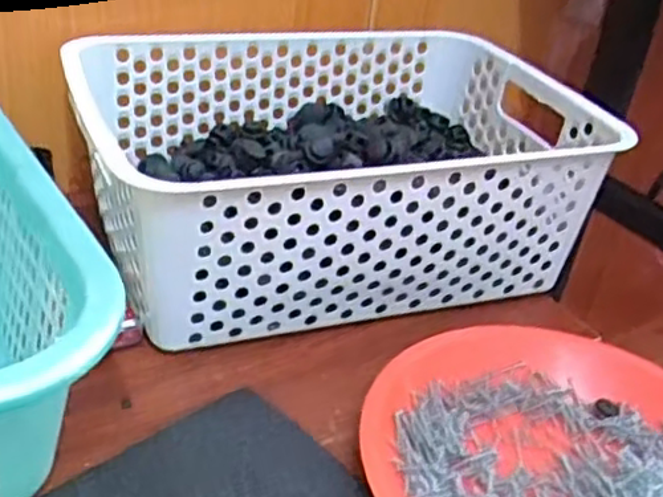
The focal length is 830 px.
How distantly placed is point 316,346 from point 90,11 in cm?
26.2

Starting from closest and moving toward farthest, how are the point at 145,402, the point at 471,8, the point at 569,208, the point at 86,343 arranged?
the point at 86,343, the point at 145,402, the point at 569,208, the point at 471,8

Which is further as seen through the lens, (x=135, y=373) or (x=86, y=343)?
(x=135, y=373)

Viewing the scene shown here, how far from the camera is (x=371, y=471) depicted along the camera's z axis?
371mm

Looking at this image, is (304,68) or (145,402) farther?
(304,68)

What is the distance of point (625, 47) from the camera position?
696 millimetres

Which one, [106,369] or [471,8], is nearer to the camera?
[106,369]

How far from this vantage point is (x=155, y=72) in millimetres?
551

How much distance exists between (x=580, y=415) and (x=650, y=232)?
341 mm

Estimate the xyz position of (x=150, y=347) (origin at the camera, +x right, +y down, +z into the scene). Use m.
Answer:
(-0.099, 0.054, 0.450)

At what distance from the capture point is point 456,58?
62.3 cm

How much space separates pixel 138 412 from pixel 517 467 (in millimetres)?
189

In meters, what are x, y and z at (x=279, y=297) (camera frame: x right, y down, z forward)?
(-0.028, 0.026, 0.448)

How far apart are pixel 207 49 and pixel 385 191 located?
19.9cm

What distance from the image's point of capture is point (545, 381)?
0.46 metres

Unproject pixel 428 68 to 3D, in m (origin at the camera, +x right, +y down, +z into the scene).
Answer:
(0.073, -0.135, 0.633)

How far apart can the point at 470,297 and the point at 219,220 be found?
0.18 m

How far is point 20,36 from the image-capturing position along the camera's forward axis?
0.51 metres

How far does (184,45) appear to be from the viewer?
0.55 meters

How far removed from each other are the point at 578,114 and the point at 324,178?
0.20 meters

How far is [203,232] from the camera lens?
0.40 metres

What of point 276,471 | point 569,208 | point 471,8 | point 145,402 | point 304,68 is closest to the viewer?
point 276,471

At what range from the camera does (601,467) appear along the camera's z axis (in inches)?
16.00
